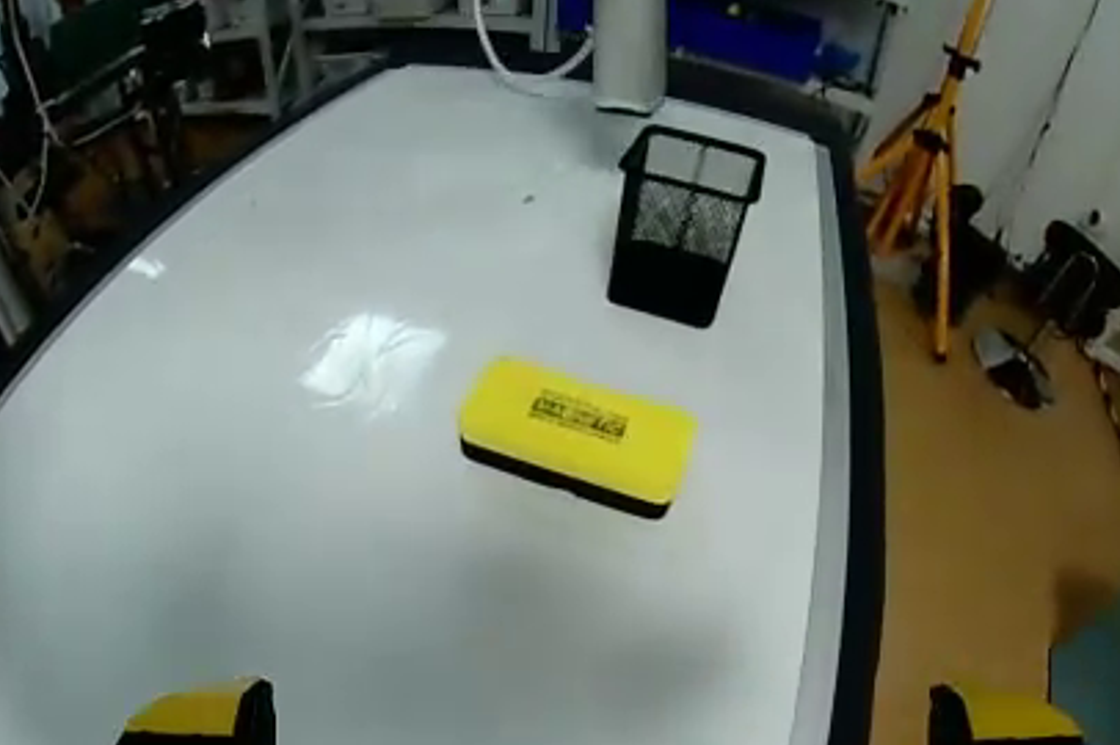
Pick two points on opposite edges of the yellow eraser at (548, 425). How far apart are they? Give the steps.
True size ≈ 10.8 cm
Edges: (468, 399), (683, 470)
Size in pixels = √((683 − 468)² + (470 − 399)²) = 226 px
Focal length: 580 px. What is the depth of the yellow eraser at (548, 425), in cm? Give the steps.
Depth = focal length × true size ÷ size in pixels = 580 × 10.8 ÷ 226 = 27.7 cm
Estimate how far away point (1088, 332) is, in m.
1.258
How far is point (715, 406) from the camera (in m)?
0.325
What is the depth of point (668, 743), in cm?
21.3
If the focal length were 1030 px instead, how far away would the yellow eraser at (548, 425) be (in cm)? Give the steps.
Depth = focal length × true size ÷ size in pixels = 1030 × 10.8 ÷ 226 = 49.2 cm
